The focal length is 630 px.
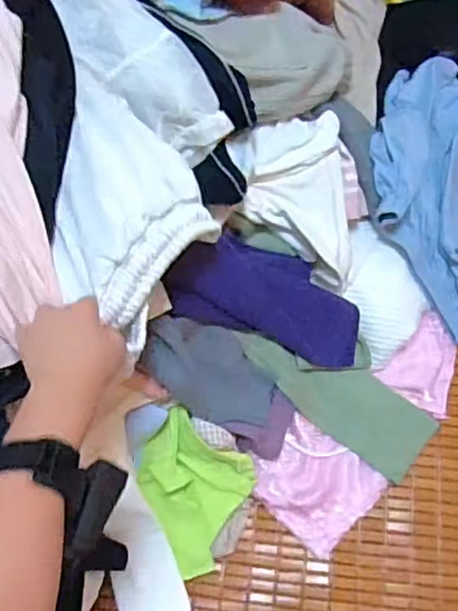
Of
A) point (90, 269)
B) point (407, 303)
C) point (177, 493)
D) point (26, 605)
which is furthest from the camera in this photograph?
point (407, 303)

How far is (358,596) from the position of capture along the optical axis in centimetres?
73.2

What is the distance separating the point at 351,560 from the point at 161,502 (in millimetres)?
239

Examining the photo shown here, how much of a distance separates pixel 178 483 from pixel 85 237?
0.326 m

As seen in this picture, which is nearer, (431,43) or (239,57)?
(239,57)

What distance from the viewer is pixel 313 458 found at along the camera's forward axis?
78.6cm

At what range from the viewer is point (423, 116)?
84.8cm

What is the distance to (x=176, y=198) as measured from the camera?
59.7cm

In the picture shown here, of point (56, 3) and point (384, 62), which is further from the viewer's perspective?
point (384, 62)

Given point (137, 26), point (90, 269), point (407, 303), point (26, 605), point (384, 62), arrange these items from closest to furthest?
1. point (26, 605)
2. point (90, 269)
3. point (137, 26)
4. point (407, 303)
5. point (384, 62)

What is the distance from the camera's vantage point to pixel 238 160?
739mm

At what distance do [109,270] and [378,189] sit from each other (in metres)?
0.398

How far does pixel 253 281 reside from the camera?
0.740m

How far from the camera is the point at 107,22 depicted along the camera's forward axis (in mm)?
652

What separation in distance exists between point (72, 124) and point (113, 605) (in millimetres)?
542

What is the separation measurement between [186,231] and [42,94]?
0.627ft

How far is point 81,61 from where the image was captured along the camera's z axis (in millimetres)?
634

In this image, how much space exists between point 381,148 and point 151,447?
0.468 meters

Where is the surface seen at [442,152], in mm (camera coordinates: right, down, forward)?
(287, -206, 855)

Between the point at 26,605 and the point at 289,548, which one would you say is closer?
the point at 26,605

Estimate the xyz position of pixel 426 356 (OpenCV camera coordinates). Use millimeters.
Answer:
(262, 67, 832)

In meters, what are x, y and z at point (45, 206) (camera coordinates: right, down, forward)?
(-0.169, -0.091, 0.582)

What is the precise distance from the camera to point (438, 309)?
83.6 cm
